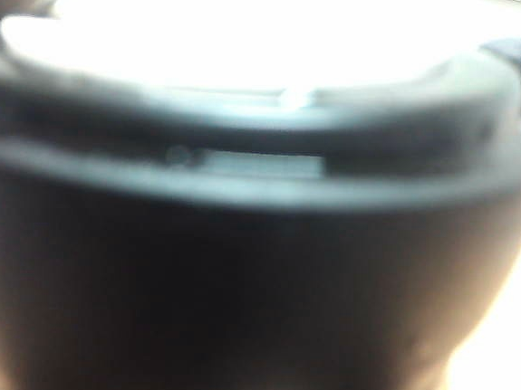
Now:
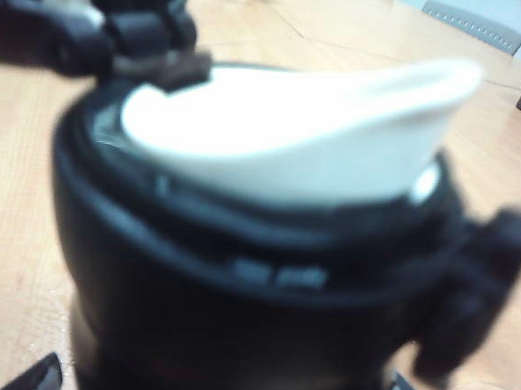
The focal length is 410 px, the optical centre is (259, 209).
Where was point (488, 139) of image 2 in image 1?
out of view
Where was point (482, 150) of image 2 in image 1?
out of view
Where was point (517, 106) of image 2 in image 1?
out of view
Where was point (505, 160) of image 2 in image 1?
out of view
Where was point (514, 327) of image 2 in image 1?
out of view
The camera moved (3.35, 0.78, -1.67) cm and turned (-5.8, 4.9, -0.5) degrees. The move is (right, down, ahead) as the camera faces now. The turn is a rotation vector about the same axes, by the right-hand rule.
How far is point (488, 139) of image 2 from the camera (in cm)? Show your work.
Match in image 1: out of view, so can't triangulate
Depth by eye ~ 63.1 cm
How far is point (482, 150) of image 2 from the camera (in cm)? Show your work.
Match in image 1: out of view, so can't triangulate
Depth by eye ~ 59.4 cm
